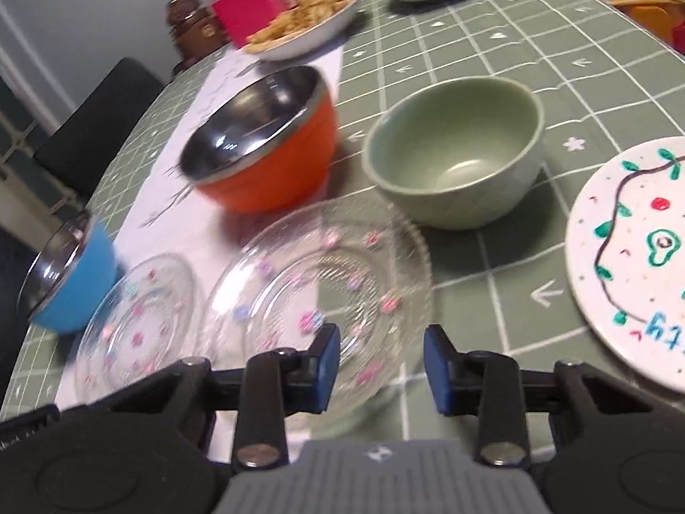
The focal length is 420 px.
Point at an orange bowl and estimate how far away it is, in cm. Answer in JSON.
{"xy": [263, 152], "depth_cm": 24.4}
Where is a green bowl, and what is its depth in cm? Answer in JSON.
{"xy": [455, 154], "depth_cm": 25.2}
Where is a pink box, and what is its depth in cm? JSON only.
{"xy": [253, 3], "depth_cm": 70.1}
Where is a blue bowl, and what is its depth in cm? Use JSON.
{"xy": [74, 273], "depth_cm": 28.2}
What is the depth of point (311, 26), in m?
0.517
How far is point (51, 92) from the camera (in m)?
0.973
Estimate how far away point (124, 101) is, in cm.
77.4
